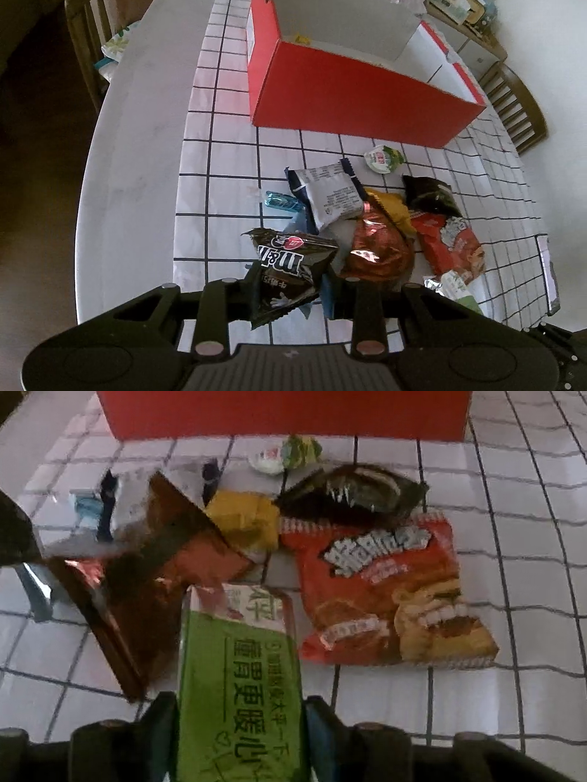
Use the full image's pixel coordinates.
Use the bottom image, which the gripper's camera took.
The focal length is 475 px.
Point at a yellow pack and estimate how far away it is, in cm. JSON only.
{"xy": [246, 518], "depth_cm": 26.9}
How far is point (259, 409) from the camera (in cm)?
32.7
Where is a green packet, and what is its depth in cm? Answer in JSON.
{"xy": [239, 702], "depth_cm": 13.0}
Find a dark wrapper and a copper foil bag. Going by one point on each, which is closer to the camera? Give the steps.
Dark wrapper: pixel (354, 493), depth: about 25.0 cm
Copper foil bag: pixel (151, 575), depth: about 22.5 cm
Comparison: 22.5 < 25.0
Answer: copper foil bag
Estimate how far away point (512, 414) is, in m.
0.34
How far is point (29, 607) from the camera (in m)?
0.28
